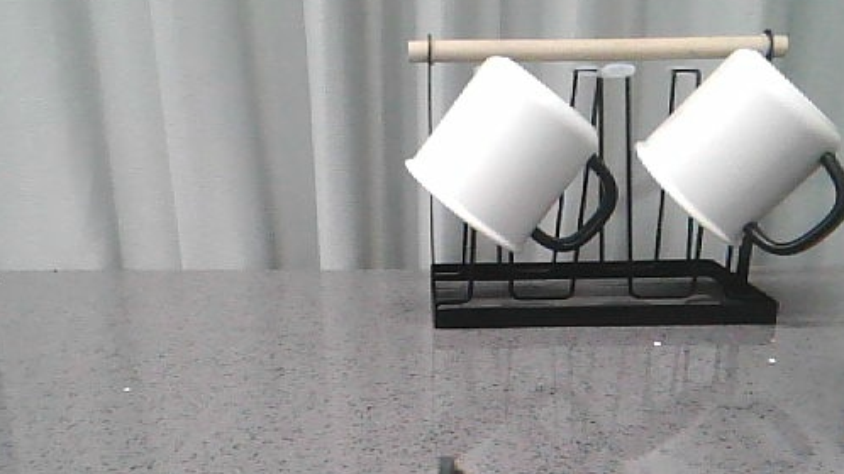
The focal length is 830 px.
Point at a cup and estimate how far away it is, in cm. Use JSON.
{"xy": [512, 144], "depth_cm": 48.4}
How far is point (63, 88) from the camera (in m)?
0.661
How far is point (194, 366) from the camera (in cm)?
49.1
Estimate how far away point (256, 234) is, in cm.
70.9
